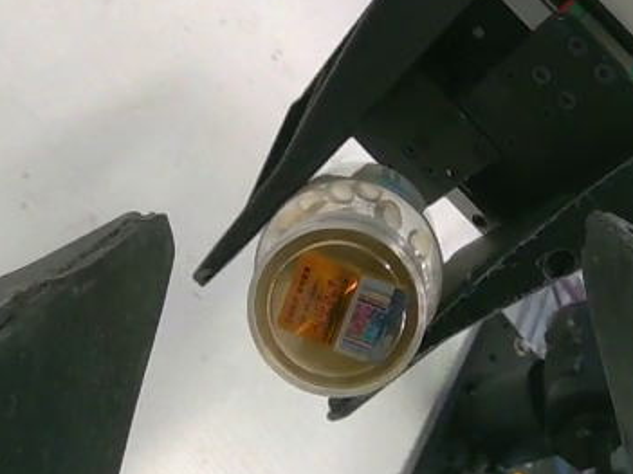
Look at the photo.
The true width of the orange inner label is 12 millimeters.
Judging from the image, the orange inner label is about 18 millimeters long.
